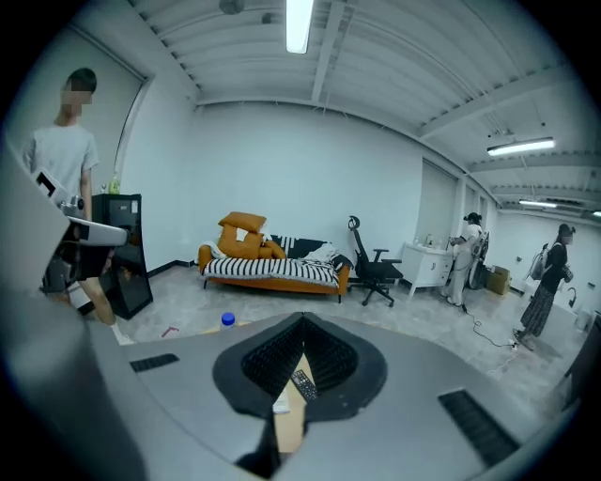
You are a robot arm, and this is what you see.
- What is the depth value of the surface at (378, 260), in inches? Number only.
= 86.1
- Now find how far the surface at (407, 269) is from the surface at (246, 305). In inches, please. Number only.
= 97.8
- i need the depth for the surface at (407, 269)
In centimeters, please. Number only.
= 207.9
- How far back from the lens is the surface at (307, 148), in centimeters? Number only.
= 185.2
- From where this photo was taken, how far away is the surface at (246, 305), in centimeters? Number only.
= 136.2
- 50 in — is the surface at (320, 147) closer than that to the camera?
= No.
